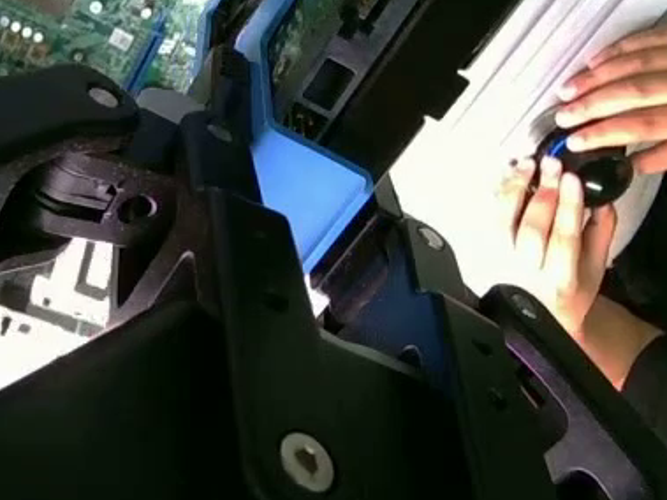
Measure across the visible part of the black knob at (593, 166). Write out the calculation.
Actual size ≈ 6.3 cm
Edge pixels: (553, 130), (623, 192)
Size in the image = √((623 − 553)² + (192 − 130)²) = 94 px
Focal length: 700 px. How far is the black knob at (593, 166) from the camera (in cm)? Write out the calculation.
Distance = focal length × actual size ÷ size in the image = 700 × 6.3 ÷ 94 = 46.9 cm
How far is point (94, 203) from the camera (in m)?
0.107
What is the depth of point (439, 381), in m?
0.093
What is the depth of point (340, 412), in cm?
7.4
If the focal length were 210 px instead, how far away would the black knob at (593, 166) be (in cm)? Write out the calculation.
Distance = focal length × actual size ÷ size in the image = 210 × 6.3 ÷ 94 = 14.1 cm
